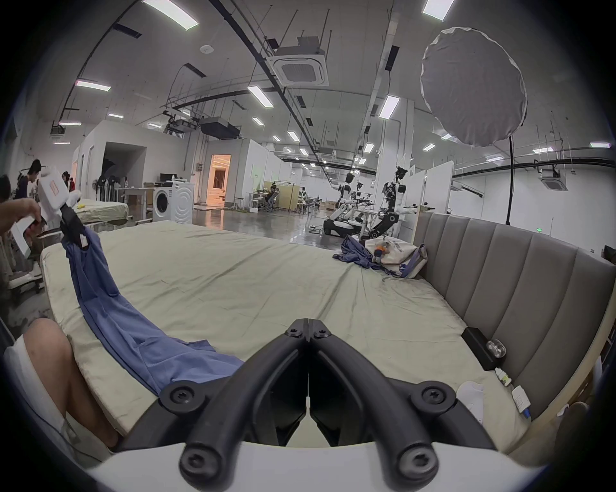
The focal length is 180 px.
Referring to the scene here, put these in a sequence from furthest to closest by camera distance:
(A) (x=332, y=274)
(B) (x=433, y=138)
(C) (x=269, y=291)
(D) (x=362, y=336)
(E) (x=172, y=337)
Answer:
(B) (x=433, y=138), (A) (x=332, y=274), (C) (x=269, y=291), (D) (x=362, y=336), (E) (x=172, y=337)

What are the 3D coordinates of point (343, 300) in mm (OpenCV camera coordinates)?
(111, 170, 551)

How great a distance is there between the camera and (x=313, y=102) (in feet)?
19.56

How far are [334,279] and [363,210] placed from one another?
354.7cm

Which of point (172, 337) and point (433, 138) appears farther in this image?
point (433, 138)

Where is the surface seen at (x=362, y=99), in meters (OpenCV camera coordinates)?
(1.999, -5.387, 5.060)

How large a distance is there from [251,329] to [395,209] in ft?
8.39

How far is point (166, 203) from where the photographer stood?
249.2cm

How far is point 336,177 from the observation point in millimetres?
7637

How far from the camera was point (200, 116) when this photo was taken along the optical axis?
5.58 m

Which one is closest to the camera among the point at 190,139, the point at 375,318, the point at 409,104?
the point at 375,318

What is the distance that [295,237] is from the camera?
3.87m

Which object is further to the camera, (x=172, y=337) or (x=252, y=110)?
(x=252, y=110)

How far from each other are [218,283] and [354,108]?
7824 mm

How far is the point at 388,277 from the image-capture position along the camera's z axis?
2.594ft

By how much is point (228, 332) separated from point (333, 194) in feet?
25.76

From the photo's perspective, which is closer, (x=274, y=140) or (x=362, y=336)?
(x=362, y=336)

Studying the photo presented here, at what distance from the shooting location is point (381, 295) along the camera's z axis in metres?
0.61

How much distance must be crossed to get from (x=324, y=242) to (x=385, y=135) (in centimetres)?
476.0

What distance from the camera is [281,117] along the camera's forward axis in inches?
254.30

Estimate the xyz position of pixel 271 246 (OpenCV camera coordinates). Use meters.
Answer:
(-0.207, 0.003, 1.016)

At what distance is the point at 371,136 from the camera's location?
621.2 cm

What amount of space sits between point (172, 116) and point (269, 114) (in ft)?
13.45
